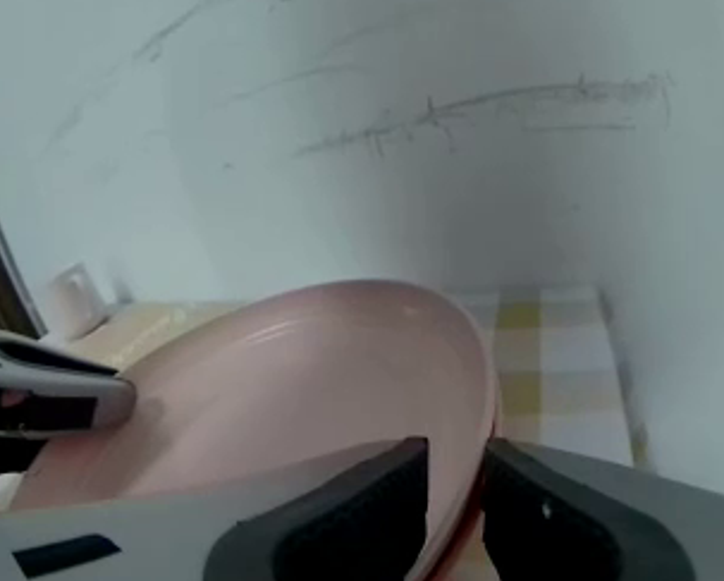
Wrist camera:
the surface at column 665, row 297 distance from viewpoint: 0.203m
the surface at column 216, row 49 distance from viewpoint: 0.284m
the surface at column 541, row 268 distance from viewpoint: 0.241m
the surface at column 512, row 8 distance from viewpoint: 0.173m
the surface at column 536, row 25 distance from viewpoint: 0.171m
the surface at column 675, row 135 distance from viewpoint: 0.158m
